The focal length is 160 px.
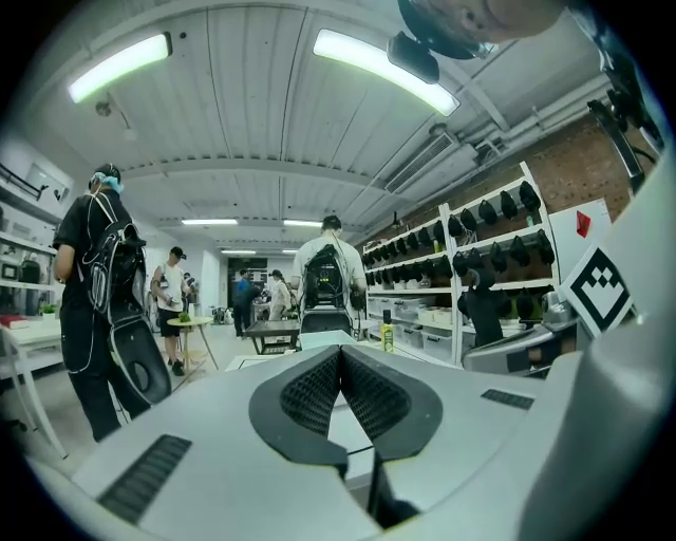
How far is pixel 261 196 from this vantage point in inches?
114.31

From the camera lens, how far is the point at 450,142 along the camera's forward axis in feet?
4.51

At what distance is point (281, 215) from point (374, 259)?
255.7cm

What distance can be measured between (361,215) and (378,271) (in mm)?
1816

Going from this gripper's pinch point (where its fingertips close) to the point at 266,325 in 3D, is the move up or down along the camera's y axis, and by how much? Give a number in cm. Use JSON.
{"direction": "down", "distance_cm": 68.2}

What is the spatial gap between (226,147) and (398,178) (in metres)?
2.58

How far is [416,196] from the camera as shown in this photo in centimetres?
264.4

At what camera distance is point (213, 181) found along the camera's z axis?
7.127 feet

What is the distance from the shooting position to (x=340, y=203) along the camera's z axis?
346.7cm

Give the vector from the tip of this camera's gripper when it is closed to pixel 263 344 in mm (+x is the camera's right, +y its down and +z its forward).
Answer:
(-1046, 1004, 1865)

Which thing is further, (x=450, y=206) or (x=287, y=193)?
(x=287, y=193)

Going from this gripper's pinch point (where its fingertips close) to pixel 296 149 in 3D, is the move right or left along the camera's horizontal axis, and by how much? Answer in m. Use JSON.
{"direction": "left", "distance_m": 0.598}

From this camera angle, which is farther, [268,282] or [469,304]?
[268,282]

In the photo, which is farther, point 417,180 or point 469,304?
point 417,180

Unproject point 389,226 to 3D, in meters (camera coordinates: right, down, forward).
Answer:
(1.300, -1.085, 3.948)

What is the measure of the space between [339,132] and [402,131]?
813 mm

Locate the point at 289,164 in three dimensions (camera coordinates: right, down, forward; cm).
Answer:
(-72.4, -155.5, 208.2)

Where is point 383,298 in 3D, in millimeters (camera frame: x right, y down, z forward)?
(813, 536, 2790)

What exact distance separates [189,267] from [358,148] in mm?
5399

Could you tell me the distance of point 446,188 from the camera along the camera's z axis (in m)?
2.25

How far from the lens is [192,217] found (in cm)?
310.1

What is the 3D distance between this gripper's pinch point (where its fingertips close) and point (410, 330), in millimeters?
2514

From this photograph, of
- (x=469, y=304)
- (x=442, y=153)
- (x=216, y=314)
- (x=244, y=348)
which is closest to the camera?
(x=469, y=304)

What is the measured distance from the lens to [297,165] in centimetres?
211.9

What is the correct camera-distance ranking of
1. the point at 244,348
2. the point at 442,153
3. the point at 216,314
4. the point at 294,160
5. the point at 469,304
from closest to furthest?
the point at 469,304
the point at 442,153
the point at 294,160
the point at 244,348
the point at 216,314

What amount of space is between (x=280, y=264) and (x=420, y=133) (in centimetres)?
508.6

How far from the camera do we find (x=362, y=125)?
154.5 cm
